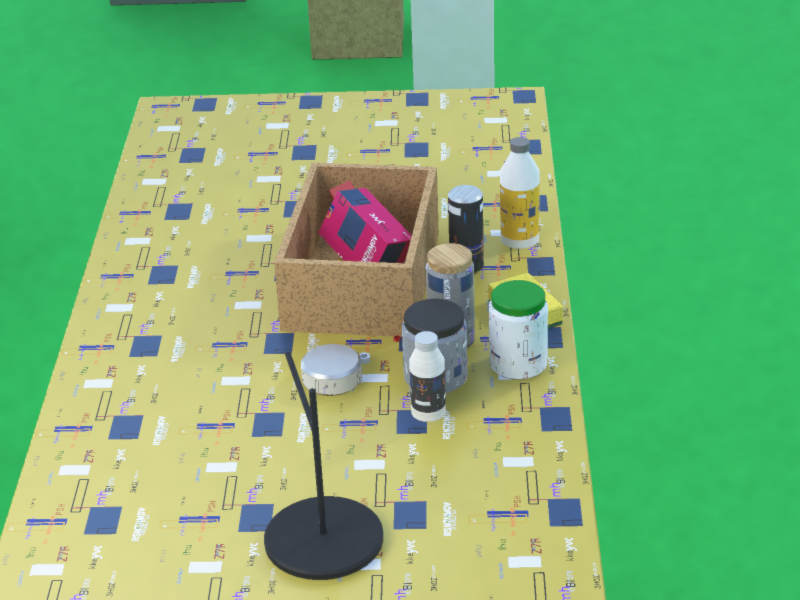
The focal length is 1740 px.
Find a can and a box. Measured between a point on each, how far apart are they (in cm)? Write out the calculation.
Can: at (467, 221), depth ≈ 262.1 cm
Box: at (364, 229), depth ≈ 258.3 cm
Difference in the image plane ≈ 15.5 cm
Depth difference = 262.1 − 258.3 = 3.8 cm
Straight-line distance = √(difference in the image plane² + depth difference²) = √(15.5² + 3.8²) = 16.0 cm
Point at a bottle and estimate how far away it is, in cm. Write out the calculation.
Location: (427, 379)
Opposite edges: (410, 377), (444, 376)
Apparent size = √((444 − 410)² + (377 − 376)²) = 34 px
Physical size ≈ 4.6 cm
Distance from the camera = focal length × physical size ÷ apparent size = 1740 × 4.6 ÷ 34 = 235.4 cm
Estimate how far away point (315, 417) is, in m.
2.059
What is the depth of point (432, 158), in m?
2.998
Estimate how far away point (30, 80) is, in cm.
539.0
